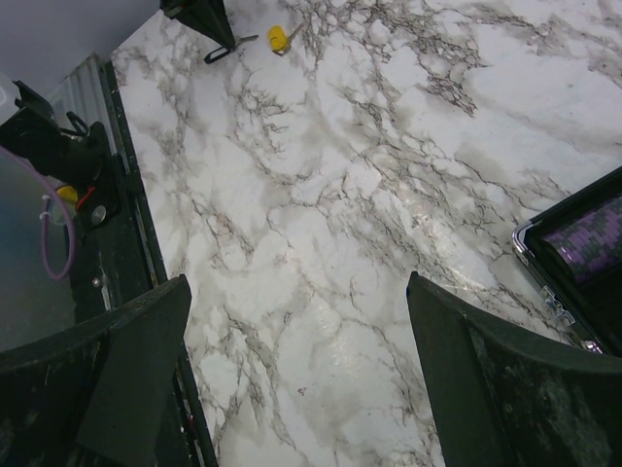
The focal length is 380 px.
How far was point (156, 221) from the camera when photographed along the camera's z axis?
49.8 centimetres

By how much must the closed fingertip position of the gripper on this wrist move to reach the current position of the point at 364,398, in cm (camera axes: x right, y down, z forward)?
(4.9, 11.7, 17.1)

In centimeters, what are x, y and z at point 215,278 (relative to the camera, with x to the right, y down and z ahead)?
(-11.0, 4.8, 42.7)

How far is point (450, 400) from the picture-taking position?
10.6 centimetres

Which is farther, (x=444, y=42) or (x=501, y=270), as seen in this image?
(x=444, y=42)

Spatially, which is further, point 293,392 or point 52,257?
point 52,257

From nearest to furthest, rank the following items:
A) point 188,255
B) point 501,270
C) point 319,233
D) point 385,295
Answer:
1. point 501,270
2. point 385,295
3. point 319,233
4. point 188,255

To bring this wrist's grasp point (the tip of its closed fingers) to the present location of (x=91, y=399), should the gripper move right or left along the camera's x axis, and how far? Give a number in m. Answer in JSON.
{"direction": "left", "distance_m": 0.043}

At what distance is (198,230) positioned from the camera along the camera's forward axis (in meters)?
0.462

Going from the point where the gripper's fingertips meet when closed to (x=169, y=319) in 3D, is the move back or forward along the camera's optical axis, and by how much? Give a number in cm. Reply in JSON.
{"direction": "back", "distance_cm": 2.1}

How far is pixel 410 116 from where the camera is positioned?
15.31 inches

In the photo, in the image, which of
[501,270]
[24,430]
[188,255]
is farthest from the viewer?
[188,255]

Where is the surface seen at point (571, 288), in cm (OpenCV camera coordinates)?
(17.0, 3.5, 24.9)

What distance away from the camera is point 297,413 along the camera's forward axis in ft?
1.115

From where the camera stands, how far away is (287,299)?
38.2 cm

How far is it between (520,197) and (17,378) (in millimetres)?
345

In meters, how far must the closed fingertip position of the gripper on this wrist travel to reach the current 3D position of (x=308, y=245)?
0.242

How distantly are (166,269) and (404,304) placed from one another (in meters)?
0.291

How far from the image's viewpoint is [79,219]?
0.566 meters

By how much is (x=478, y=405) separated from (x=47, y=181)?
0.671 metres

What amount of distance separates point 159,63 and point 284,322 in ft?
1.607

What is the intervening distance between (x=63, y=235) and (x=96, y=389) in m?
0.588

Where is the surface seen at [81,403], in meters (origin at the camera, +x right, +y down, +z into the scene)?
(-0.049, 0.035, 0.080)

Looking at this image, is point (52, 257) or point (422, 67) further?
point (52, 257)

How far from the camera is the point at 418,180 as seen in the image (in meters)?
0.363

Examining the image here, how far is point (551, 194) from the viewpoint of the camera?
0.310 m

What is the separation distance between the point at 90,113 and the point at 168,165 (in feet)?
0.850
